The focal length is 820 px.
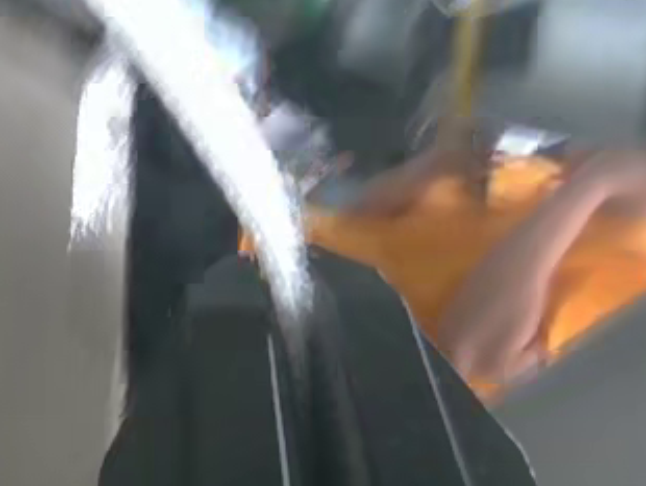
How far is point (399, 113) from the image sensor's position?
0.341 metres

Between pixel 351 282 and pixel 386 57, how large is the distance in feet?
0.855

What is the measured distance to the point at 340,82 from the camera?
0.332 metres

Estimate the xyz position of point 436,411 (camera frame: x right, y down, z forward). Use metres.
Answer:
(0.009, 0.013, 0.067)

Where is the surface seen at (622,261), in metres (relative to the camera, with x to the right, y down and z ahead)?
(0.318, 0.020, 0.941)

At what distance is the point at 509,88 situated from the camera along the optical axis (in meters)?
0.335

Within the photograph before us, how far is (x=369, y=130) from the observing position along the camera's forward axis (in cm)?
34.8

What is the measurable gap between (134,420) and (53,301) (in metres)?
0.203

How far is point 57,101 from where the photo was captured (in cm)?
31.9

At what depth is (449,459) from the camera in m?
0.063

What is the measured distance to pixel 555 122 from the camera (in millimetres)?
342

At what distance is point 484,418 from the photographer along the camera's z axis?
0.222ft

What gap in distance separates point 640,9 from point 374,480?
31.5cm

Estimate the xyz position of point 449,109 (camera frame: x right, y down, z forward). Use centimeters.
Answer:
(4.9, -5.4, 34.1)

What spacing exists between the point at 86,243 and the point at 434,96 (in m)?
0.149

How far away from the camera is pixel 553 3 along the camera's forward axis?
32.9 centimetres

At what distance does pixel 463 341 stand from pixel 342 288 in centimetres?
89.4
